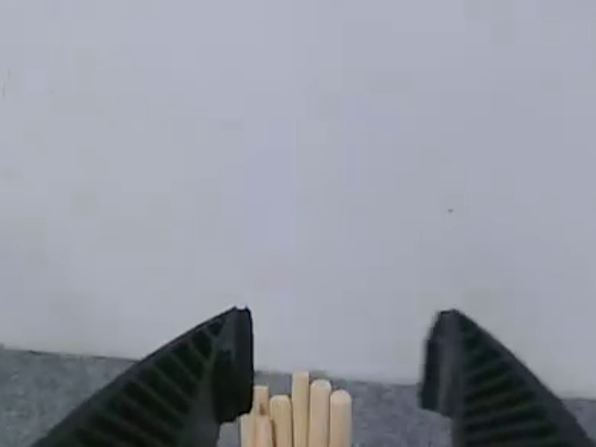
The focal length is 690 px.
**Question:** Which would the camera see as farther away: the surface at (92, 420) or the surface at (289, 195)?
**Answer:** The surface at (289, 195).

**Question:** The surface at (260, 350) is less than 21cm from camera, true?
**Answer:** No.

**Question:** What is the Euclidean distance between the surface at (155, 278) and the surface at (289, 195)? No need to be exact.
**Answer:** ~11cm.

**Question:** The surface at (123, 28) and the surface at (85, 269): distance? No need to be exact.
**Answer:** ~16cm.

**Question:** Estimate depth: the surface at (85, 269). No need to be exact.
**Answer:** ~45cm.

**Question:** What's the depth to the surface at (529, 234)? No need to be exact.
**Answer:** ~41cm.

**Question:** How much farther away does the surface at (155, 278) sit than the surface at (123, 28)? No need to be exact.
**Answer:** ~8cm.

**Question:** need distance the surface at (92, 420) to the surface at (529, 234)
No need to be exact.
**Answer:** ~36cm.

